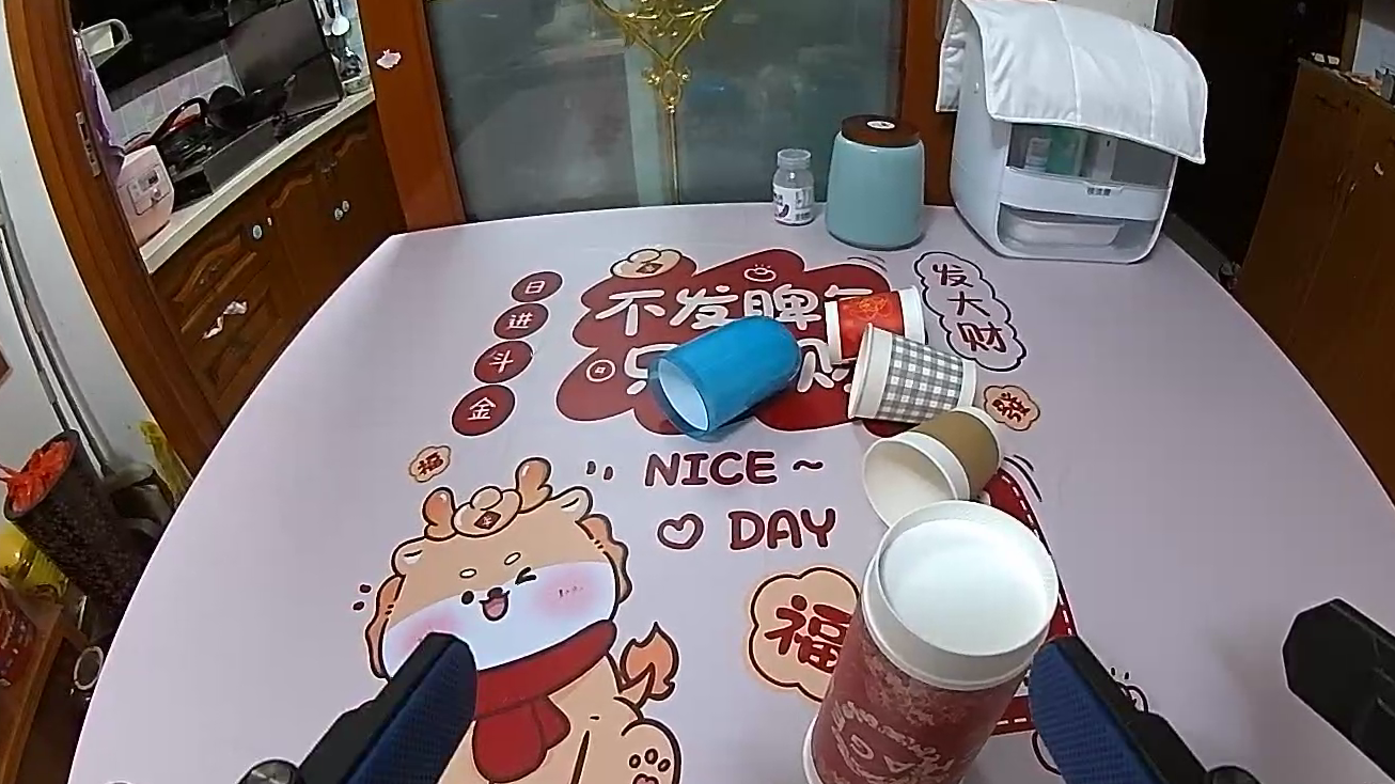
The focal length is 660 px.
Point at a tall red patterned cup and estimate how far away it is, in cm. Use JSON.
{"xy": [910, 692], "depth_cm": 19.9}
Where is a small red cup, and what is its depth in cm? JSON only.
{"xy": [873, 319], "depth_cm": 51.0}
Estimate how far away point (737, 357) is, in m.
0.481
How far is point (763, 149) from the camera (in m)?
0.815
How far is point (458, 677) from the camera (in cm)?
10.4
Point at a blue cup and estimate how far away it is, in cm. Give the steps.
Pixel: (729, 377)
Edge pixels: (662, 411), (793, 333)
Apparent size = √((793 − 662)² + (411 − 333)²) = 152 px
True size ≈ 11.9 cm
Depth = focal length × true size ÷ apparent size = 660 × 11.9 ÷ 152 = 51.7 cm
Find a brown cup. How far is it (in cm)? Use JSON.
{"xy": [930, 464], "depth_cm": 39.0}
